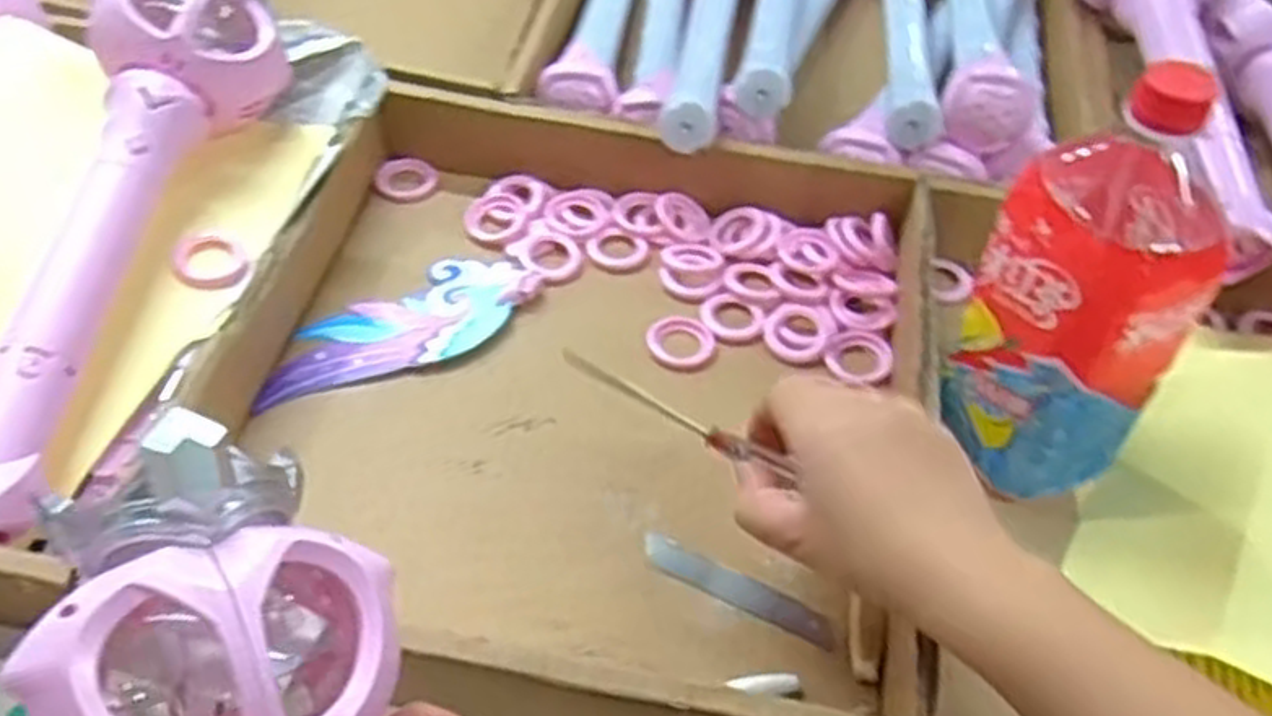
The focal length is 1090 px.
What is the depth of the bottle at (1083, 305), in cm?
49.6
